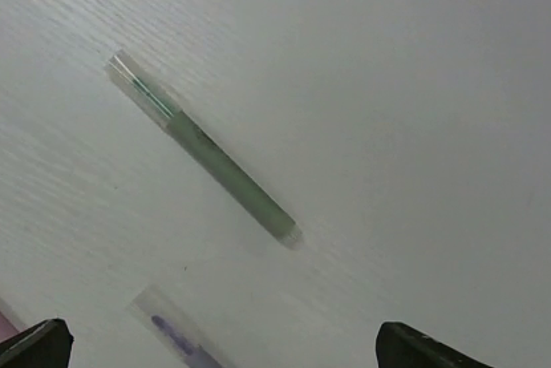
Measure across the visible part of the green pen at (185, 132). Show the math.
Physical size ≈ 12.1 cm
Opposite edges: (111, 58), (295, 242)
Apparent size = sqrt((295 - 111)^2 + (242 - 58)^2) = 260 px
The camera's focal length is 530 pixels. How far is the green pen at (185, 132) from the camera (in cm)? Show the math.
Depth = focal length * physical size / apparent size = 530 * 12.1 / 260 = 24.7 cm
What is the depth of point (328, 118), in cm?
24.7
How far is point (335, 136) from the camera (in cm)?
24.8
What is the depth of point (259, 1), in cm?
24.0
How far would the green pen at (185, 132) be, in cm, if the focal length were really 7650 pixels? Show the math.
Depth = focal length * physical size / apparent size = 7650 * 12.1 / 260 = 356.0 cm
